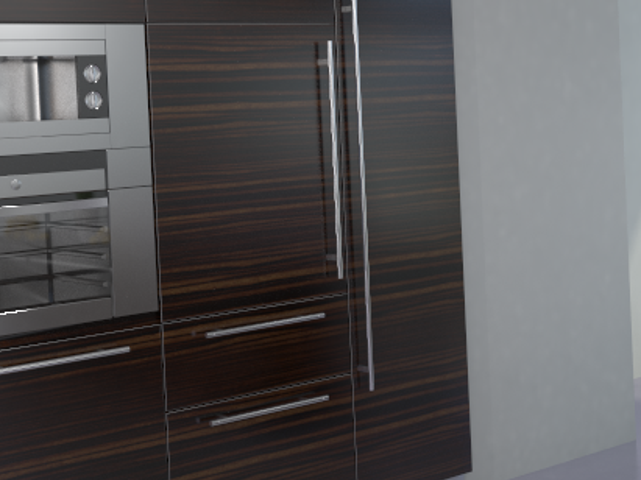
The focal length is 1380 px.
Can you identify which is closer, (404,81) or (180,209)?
(180,209)

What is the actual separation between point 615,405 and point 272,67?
2430 mm

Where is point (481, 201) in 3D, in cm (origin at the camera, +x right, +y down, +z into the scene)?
(66, -16, 567)

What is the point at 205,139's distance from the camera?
476 centimetres

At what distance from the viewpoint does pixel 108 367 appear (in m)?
4.58

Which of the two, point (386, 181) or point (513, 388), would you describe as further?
point (513, 388)

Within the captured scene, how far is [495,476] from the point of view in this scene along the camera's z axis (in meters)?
5.79

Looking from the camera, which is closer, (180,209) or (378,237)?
(180,209)

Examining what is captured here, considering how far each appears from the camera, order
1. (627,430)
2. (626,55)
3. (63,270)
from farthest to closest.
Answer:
(626,55)
(627,430)
(63,270)

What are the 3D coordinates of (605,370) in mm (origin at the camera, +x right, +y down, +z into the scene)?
(1282, 584, 6197)

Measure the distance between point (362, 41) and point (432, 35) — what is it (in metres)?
0.36

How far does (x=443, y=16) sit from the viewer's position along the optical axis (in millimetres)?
5414

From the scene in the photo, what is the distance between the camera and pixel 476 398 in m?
5.70

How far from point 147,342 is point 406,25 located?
160 cm

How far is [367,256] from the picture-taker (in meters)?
5.16

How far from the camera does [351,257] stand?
17.0ft

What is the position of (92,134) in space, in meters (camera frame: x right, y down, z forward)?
(-0.73, -0.34, 4.50)

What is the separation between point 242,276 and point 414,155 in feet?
2.97

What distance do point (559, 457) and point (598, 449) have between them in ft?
0.85

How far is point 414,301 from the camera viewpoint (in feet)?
17.7

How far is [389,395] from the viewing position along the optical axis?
17.5 ft

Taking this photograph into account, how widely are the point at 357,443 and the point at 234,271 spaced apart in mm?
870

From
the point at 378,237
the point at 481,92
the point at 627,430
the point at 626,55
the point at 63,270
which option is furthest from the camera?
the point at 626,55
